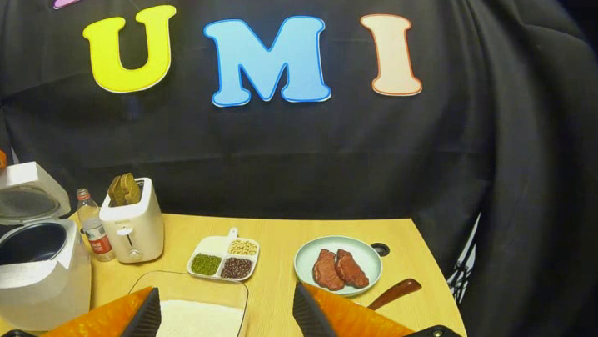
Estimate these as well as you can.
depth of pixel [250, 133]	0.774m.
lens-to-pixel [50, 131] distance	0.647m.
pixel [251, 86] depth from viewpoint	0.728m.
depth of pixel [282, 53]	0.705m.
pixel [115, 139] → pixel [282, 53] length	0.609m.
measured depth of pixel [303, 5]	0.659m.
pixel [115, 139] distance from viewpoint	0.712m.
